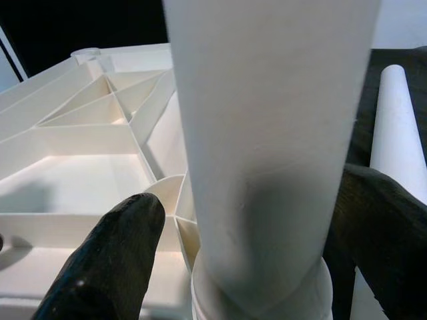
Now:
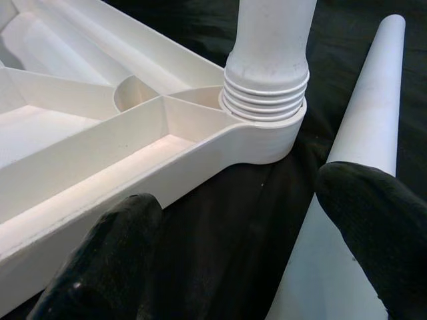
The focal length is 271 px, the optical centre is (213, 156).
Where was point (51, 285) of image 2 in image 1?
on the gripper
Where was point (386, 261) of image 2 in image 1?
on the gripper
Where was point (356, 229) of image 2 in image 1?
on the gripper
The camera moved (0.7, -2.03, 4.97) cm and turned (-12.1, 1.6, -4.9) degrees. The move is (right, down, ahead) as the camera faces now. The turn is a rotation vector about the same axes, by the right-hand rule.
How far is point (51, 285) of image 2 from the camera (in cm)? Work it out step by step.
Same point in image 1: it moves with the camera, so can't triangulate
Estimated depth ≈ 6.1 cm
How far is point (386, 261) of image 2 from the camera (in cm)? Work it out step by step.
Same point in image 1: it moves with the camera, so can't triangulate
Estimated depth ≈ 6.6 cm
